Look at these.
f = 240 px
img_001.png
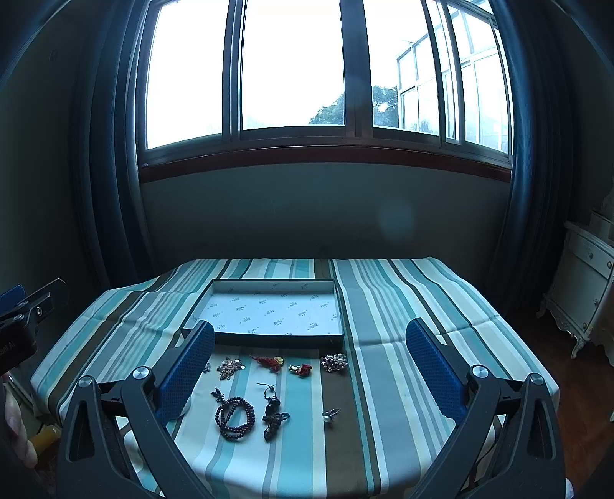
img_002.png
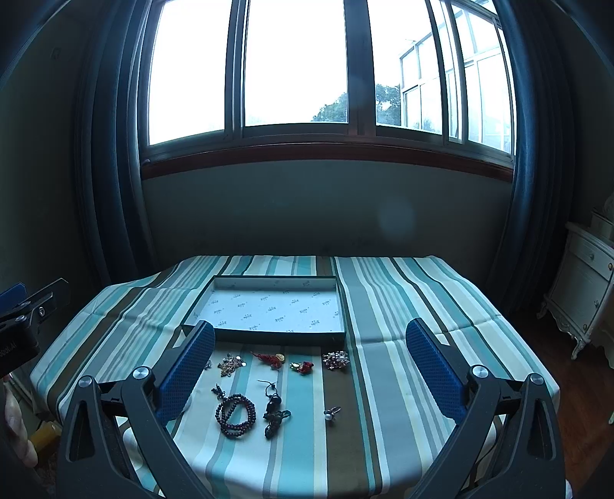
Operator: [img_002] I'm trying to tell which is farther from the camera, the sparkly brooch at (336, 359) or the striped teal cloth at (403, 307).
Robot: the striped teal cloth
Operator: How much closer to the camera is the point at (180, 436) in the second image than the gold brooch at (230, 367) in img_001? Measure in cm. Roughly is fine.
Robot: 14 cm
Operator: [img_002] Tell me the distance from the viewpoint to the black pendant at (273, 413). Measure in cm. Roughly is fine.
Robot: 29 cm
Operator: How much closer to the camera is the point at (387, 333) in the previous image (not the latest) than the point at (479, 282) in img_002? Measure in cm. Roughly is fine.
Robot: 70 cm
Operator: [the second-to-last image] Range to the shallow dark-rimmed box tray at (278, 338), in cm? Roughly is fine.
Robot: 41 cm
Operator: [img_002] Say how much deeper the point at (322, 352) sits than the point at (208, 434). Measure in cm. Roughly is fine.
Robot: 16 cm
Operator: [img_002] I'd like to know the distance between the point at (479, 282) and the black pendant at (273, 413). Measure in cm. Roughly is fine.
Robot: 139 cm
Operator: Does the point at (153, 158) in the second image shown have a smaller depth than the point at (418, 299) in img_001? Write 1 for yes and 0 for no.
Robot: 0
